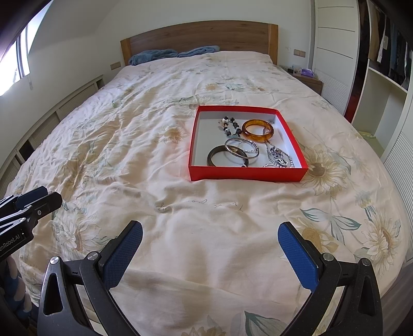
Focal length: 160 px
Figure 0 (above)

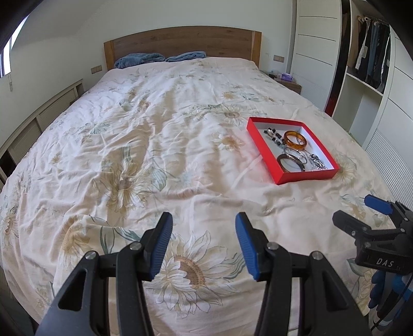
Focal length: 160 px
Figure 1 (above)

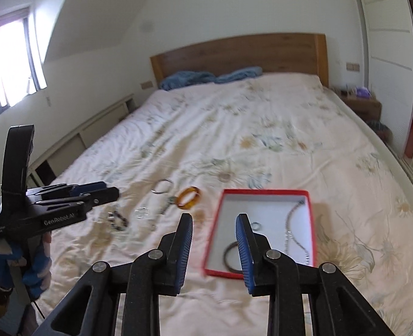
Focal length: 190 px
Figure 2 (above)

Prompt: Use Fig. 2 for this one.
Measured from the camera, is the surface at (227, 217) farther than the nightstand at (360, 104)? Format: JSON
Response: {"result": false}

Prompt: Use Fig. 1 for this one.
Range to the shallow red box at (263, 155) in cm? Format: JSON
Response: {"result_cm": 33.7}

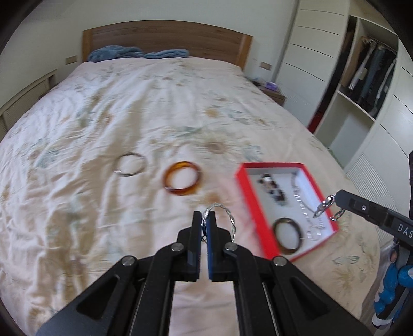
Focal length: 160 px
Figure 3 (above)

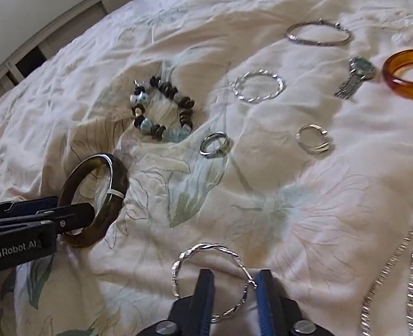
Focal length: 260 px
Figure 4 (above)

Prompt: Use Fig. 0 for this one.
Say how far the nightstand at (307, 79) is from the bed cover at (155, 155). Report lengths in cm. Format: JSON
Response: {"result_cm": 180.3}

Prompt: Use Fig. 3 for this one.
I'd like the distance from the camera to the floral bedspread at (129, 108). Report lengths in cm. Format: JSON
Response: {"result_cm": 41.8}

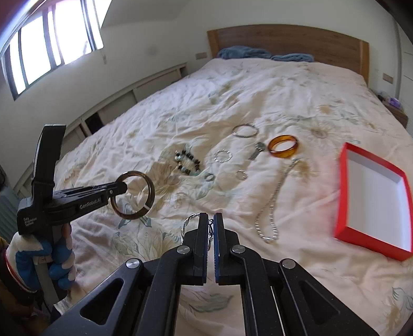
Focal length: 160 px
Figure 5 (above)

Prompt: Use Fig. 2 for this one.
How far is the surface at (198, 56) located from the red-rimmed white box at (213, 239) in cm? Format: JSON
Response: {"result_cm": 184.1}

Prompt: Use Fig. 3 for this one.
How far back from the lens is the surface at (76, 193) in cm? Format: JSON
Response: {"result_cm": 21.9}

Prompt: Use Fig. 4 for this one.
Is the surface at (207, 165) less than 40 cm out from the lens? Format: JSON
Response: {"result": true}

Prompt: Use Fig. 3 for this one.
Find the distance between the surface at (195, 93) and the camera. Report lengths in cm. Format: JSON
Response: {"result_cm": 64.9}

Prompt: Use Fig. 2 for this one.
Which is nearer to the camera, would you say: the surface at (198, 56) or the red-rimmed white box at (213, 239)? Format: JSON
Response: {"result": "red-rimmed white box at (213, 239)"}

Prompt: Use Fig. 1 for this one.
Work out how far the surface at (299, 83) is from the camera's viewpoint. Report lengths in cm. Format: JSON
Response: {"result_cm": 151.5}

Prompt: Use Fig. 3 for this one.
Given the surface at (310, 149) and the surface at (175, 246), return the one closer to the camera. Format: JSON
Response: {"result": "surface at (175, 246)"}

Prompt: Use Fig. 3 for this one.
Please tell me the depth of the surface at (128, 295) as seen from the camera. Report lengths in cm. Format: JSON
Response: {"result_cm": 4.6}

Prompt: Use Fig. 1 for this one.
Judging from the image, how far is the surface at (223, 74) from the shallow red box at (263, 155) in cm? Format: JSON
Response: {"result_cm": 97.8}

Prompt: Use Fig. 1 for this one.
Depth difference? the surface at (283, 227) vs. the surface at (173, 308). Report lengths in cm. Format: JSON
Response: {"result_cm": 8.7}

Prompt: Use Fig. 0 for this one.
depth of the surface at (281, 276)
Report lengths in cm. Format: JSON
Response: {"result_cm": 14.8}

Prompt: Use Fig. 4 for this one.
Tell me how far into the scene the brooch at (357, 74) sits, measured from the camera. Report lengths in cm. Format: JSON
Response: {"result_cm": 18.1}

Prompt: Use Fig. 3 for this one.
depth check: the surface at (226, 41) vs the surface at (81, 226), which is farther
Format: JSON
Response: {"result": "surface at (226, 41)"}

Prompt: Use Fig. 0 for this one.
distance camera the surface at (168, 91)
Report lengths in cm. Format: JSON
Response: {"result_cm": 60.0}

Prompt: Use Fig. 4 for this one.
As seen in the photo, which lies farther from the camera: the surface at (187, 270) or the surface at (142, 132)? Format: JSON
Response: {"result": "surface at (142, 132)"}

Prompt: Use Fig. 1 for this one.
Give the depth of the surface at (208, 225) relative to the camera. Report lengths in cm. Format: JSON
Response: {"result_cm": 22.6}

